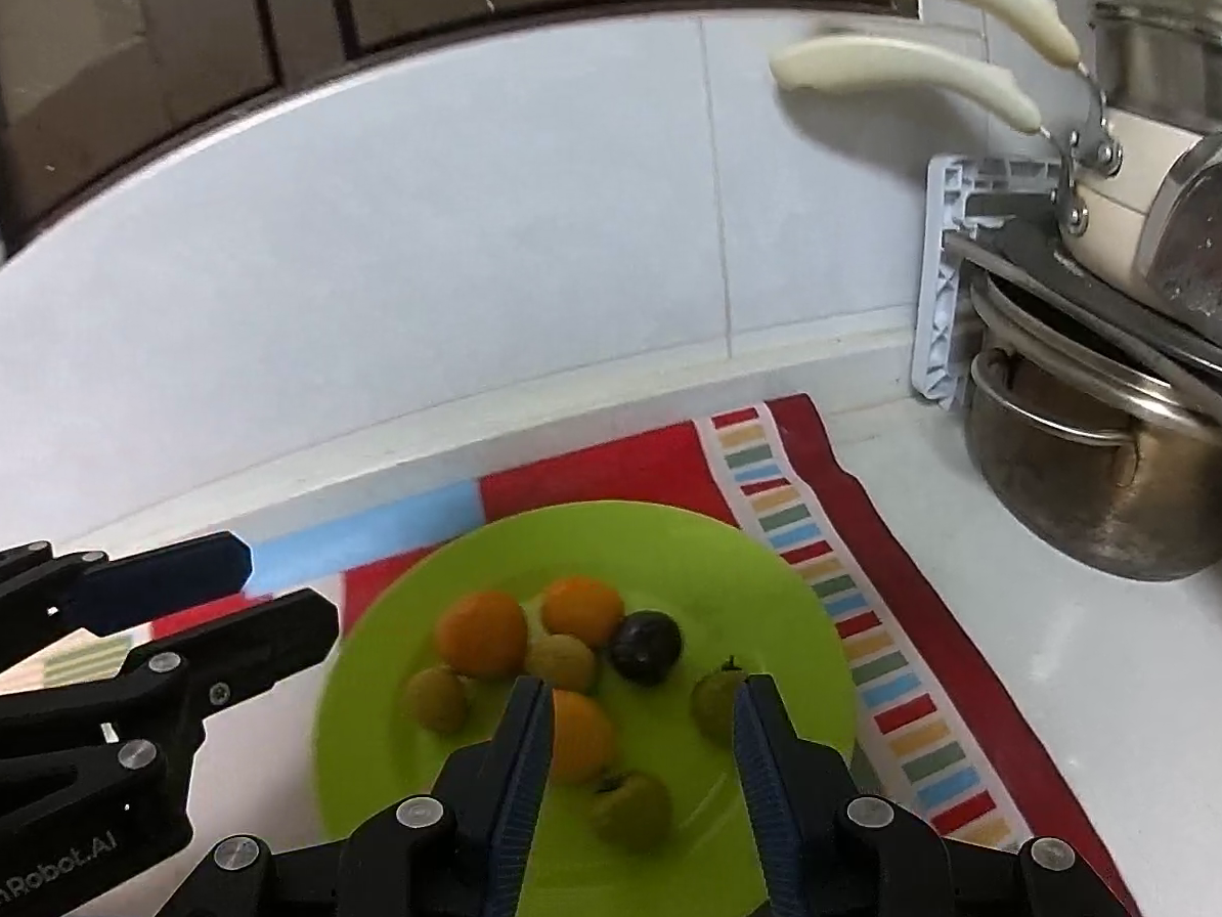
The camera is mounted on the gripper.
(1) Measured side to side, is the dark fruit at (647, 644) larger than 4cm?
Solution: no
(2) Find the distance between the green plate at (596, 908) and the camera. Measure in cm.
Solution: around 17.6cm
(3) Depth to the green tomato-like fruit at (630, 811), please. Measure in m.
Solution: around 0.188m
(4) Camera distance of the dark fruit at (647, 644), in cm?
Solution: around 23.8cm
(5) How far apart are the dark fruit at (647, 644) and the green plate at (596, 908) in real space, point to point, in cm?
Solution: around 10.1cm
